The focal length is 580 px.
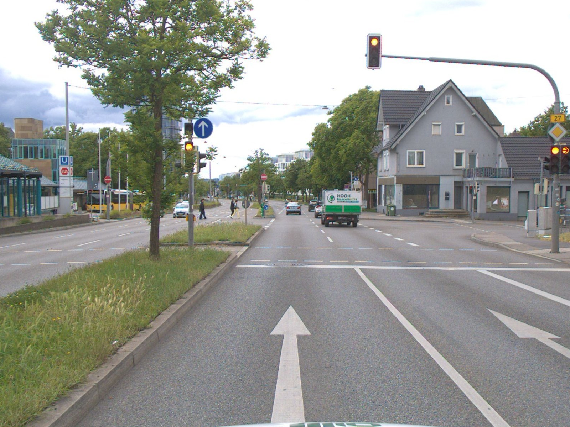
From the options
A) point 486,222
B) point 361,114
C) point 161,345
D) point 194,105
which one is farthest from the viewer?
point 361,114

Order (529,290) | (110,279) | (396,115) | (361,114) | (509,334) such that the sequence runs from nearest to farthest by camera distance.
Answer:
(509,334)
(110,279)
(529,290)
(396,115)
(361,114)

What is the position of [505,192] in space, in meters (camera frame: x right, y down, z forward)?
(19.81, -1.78, 51.07)

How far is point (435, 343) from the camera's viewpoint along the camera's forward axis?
647 centimetres

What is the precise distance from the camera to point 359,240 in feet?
75.9

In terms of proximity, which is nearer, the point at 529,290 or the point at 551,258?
the point at 529,290

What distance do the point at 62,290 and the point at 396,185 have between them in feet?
154

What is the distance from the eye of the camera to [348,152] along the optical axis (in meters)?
67.8

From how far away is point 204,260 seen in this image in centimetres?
1265

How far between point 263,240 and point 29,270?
33.5 ft

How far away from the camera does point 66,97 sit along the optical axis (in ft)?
157

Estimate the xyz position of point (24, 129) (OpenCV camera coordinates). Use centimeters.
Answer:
(-3361, -1032, 7543)

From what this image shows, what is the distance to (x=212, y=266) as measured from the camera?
12008 millimetres

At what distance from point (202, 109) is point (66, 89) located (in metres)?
39.7

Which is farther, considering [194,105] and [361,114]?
[361,114]

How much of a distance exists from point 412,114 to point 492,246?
121 feet

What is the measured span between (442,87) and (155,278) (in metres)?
48.0

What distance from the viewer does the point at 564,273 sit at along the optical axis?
13245 mm

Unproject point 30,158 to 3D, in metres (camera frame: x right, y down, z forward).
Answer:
(-32.21, -6.71, 74.03)

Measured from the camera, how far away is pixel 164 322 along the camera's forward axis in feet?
22.7

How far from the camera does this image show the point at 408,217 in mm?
47980

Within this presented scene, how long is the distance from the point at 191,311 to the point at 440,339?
3548mm

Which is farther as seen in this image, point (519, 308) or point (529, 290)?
point (529, 290)
